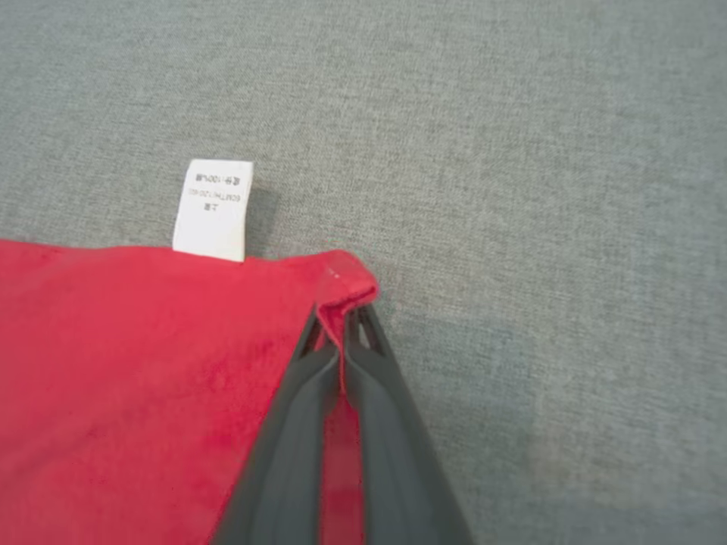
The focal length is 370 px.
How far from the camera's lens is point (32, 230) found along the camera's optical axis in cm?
13.8

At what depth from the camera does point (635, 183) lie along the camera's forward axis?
0.128 m

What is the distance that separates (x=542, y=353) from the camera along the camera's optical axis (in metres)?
0.117

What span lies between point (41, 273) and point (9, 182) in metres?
0.054

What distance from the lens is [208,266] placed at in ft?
0.408

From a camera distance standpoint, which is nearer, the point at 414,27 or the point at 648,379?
the point at 648,379

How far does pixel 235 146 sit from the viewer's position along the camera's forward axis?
0.462ft

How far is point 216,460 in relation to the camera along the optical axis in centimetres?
11.0

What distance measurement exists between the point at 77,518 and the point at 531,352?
0.494 ft

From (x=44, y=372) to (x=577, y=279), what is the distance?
0.590 ft

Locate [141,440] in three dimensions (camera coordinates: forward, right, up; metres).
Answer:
(0.112, -0.070, -0.054)

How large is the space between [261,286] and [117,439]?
68mm

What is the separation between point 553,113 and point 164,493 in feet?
0.593

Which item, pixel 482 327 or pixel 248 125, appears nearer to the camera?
pixel 482 327

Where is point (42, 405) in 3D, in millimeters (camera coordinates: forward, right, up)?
(116, -110, -46)

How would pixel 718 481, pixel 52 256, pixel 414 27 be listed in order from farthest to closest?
pixel 414 27 > pixel 52 256 > pixel 718 481

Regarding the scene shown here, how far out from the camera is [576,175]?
130 mm

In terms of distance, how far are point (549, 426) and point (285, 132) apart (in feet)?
0.433

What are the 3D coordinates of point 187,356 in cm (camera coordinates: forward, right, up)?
(11.6, -5.7, -2.7)

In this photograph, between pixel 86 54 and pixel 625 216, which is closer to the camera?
pixel 625 216

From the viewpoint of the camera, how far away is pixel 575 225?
12.5 centimetres

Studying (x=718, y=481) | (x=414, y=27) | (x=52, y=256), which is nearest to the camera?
(x=718, y=481)

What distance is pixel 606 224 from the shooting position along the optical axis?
12.5cm
